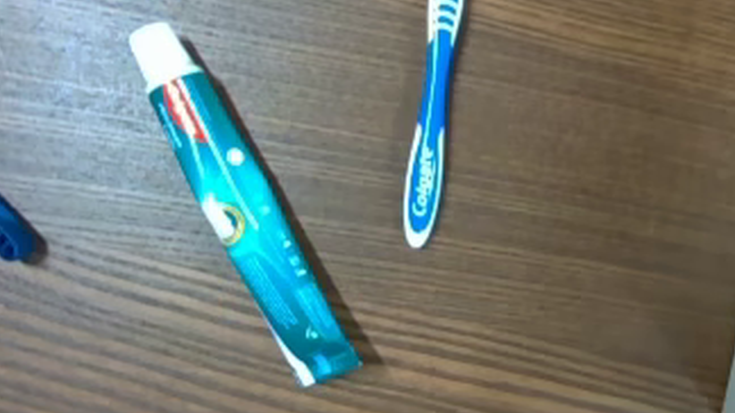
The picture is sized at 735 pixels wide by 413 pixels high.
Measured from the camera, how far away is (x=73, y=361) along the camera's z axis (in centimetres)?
29.8

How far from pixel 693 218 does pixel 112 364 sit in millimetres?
235

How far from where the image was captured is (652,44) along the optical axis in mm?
293

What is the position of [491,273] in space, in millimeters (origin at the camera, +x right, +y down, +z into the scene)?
(50, 27, 292)

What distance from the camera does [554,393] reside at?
0.948 ft

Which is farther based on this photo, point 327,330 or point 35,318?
point 35,318

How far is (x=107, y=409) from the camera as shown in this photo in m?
0.297

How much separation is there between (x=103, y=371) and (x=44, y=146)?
0.087m

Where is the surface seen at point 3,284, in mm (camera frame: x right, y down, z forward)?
(-132, 29, 300)

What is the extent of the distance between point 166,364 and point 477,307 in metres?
0.120

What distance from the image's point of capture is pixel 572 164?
29.2 cm

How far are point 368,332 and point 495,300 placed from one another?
0.169 feet

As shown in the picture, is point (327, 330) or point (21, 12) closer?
point (327, 330)

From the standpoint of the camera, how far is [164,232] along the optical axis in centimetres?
29.8

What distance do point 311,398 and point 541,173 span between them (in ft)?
0.415

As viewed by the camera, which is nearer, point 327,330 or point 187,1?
point 327,330

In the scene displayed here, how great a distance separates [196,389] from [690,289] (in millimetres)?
201

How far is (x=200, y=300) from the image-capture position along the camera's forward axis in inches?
11.68

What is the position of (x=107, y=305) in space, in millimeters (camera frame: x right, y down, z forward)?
(-95, 37, 298)

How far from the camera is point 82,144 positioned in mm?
301

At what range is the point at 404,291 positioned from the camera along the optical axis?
0.293m
